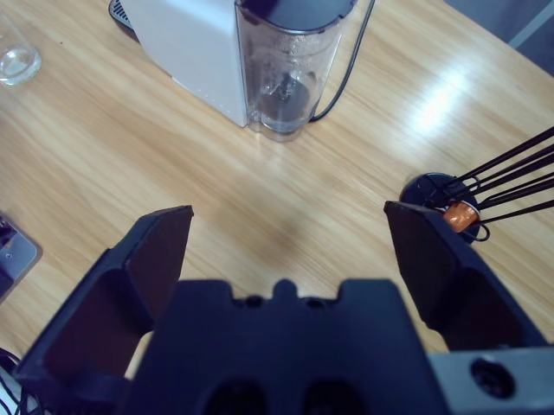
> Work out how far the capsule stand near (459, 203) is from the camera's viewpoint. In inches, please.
10.9 in.
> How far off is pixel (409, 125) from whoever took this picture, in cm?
37.3 cm.
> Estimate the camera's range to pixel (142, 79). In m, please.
0.351 m.
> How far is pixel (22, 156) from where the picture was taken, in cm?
31.4 cm.
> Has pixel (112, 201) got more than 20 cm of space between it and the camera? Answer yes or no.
Yes.
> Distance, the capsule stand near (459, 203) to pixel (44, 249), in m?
0.470 m.
